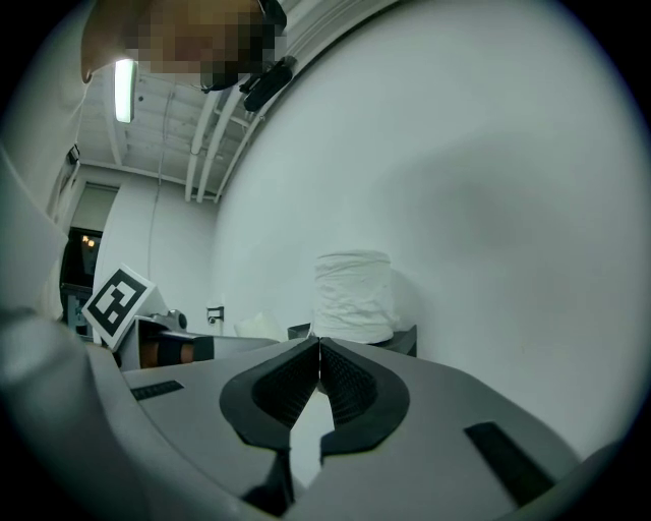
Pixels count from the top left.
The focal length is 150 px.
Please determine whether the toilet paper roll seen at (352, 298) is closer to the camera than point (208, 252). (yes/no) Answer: Yes
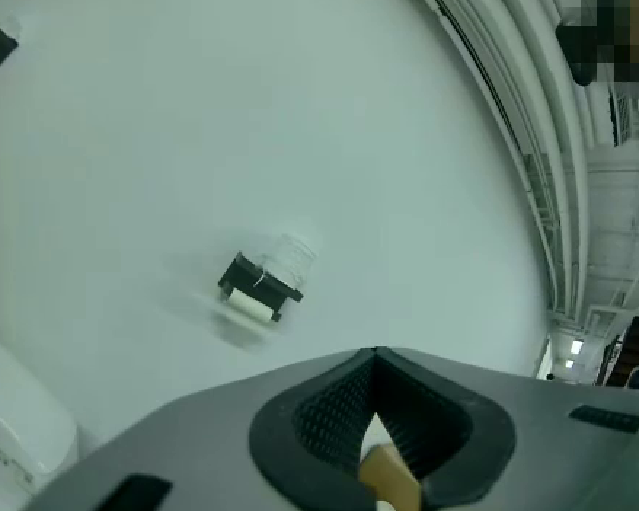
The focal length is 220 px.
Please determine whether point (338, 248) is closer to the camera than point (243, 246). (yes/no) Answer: No
